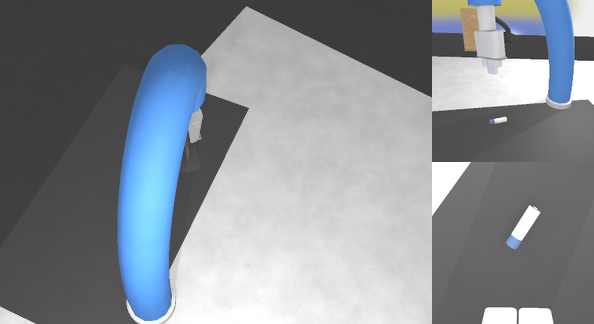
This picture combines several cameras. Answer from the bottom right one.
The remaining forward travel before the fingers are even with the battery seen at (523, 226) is 0.142 m.
